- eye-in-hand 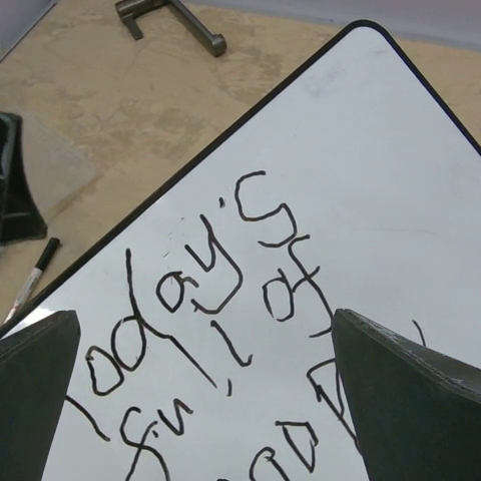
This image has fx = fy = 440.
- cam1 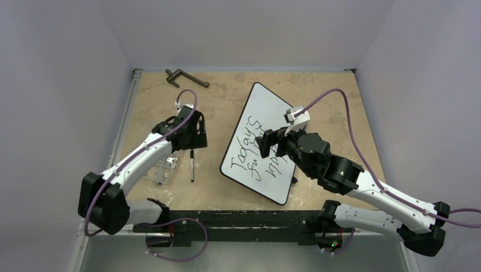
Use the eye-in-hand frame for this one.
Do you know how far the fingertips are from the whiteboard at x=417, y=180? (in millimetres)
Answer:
265
